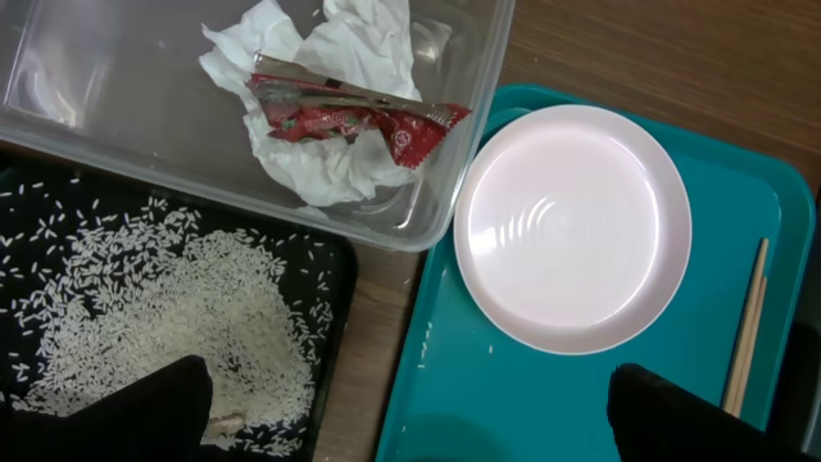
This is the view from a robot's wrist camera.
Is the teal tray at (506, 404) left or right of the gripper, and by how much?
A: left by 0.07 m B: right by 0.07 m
B
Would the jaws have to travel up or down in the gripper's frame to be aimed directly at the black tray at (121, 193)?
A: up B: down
B
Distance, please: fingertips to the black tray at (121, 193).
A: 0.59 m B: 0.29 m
B
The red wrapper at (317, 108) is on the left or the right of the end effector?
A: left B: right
A
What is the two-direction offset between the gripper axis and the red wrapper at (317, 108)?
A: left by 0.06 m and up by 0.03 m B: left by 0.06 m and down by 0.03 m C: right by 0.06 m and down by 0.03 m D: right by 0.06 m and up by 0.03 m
A
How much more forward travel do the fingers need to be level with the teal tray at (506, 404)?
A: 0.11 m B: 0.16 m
B
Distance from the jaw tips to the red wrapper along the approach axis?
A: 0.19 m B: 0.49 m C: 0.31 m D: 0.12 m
A
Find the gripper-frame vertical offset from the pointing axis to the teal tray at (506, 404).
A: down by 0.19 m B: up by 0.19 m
A
